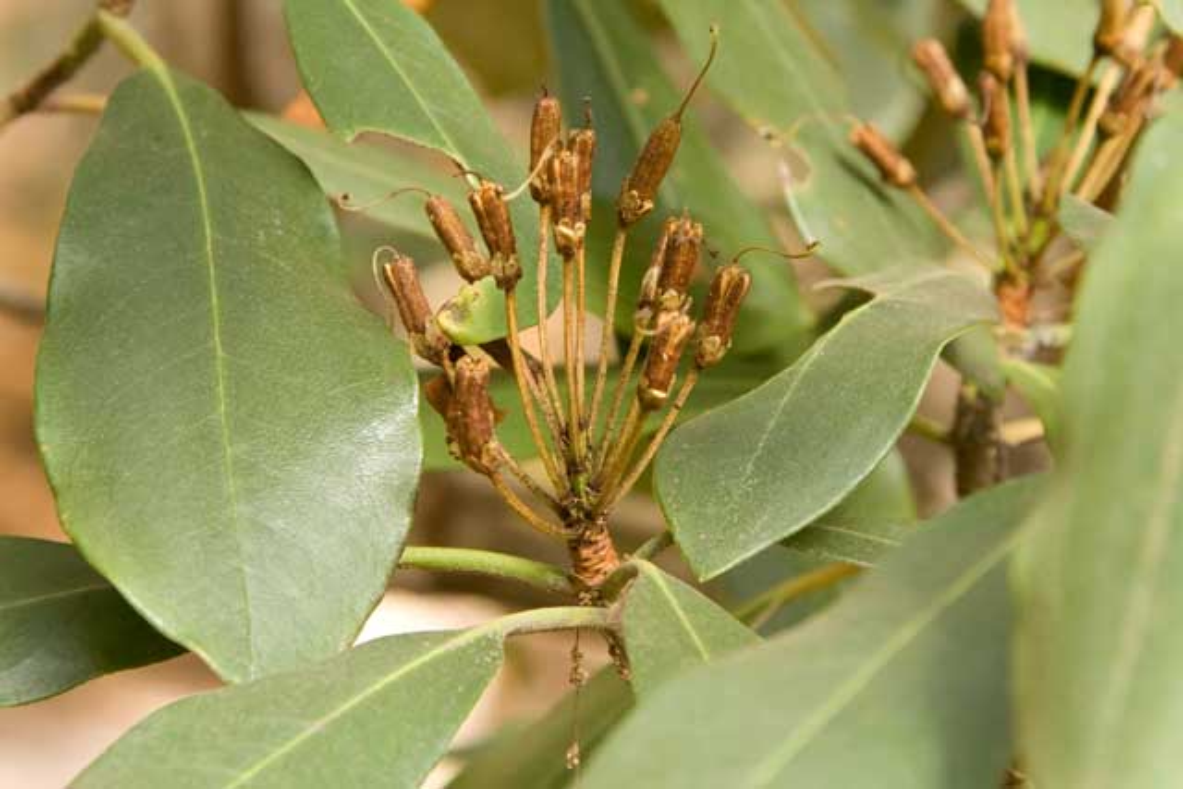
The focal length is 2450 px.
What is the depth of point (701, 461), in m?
0.328
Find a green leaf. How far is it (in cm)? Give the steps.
Pixel: (220, 388)
Edge pixels: (148, 72), (287, 666)
Apparent size = √((287 − 148)² + (666 − 72)²) = 610 px
True size ≈ 8.3 cm
Depth = focal length × true size / apparent size = 2450 × 8.3 / 610 = 33.3 cm
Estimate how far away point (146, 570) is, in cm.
31.3
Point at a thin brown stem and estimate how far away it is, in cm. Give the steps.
Pixel: (609, 322)
Edge pixels: (592, 429), (621, 228)
Apparent size = √((621 − 592)² + (429 − 228)²) = 203 px
True size ≈ 2.9 cm
Depth = focal length × true size / apparent size = 2450 × 2.9 / 203 = 35.0 cm
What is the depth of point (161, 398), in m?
0.333
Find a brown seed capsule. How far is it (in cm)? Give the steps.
Pixel: (474, 416)
Edge pixels: (466, 355), (481, 472)
Apparent size = √((481 − 466)² + (472 − 355)²) = 118 px
True size ≈ 1.6 cm
Depth = focal length × true size / apparent size = 2450 × 1.6 / 118 = 33.2 cm
